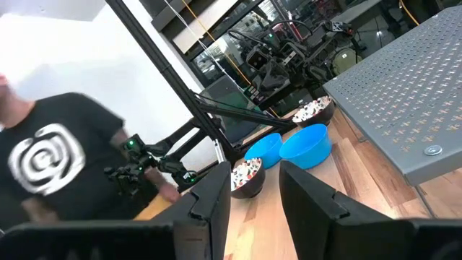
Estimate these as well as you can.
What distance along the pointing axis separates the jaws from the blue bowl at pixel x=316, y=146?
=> Around 34.1 cm to go.
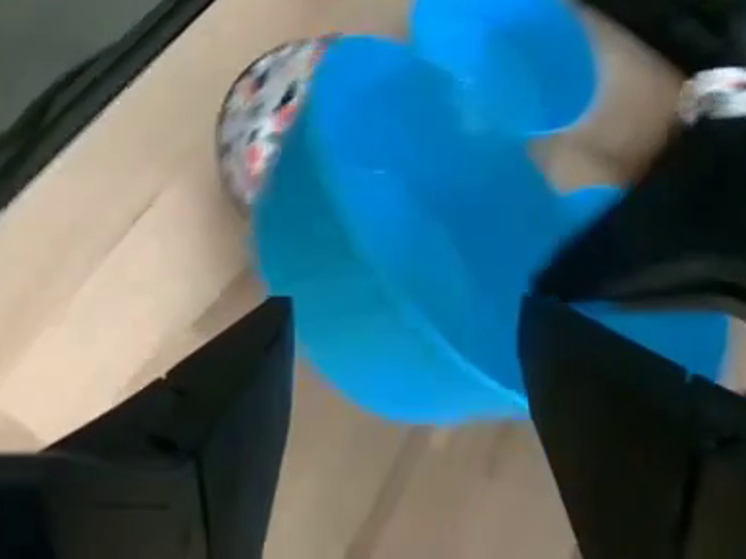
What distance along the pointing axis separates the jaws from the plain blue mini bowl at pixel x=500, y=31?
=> Around 33.7 cm to go.
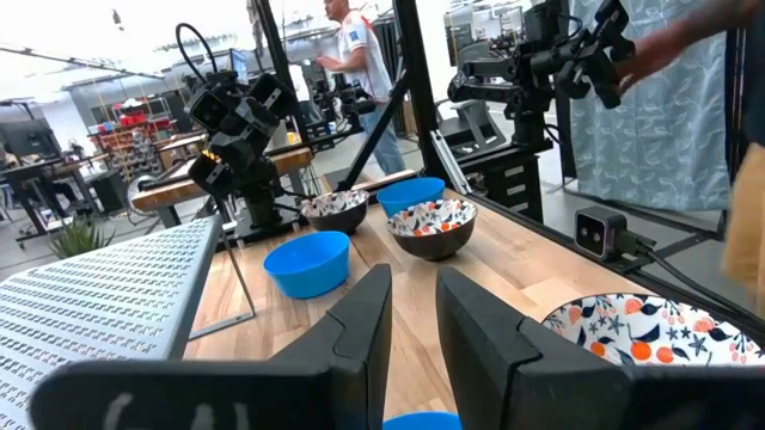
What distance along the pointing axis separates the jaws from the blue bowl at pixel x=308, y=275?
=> Around 35.7 cm to go.
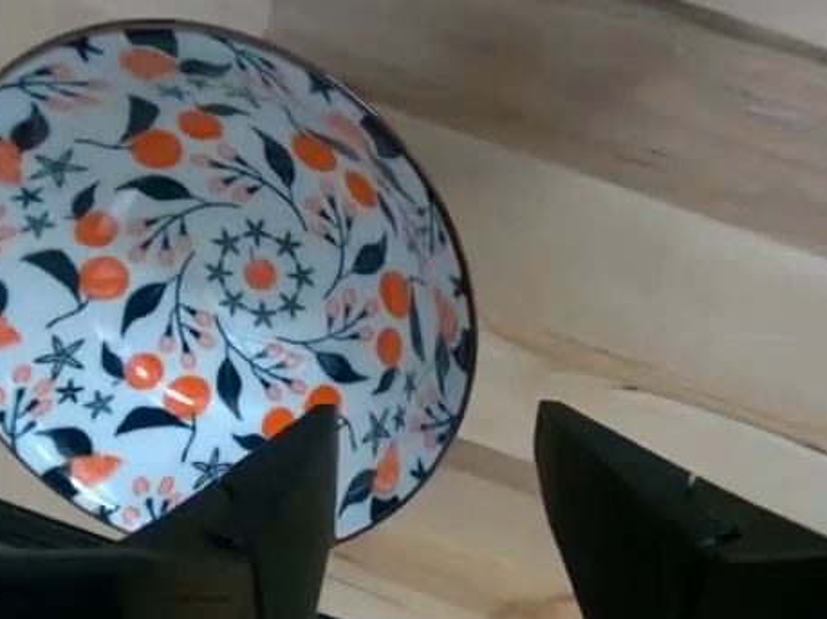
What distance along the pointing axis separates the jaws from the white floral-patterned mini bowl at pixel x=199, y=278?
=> Around 6.5 cm to go.
